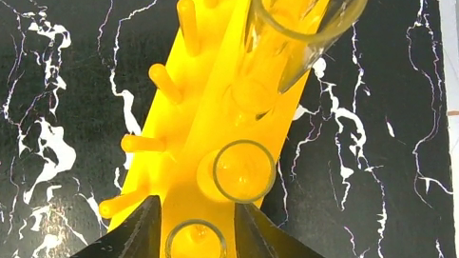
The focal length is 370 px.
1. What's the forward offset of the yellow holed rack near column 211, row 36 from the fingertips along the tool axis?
~12.2 cm
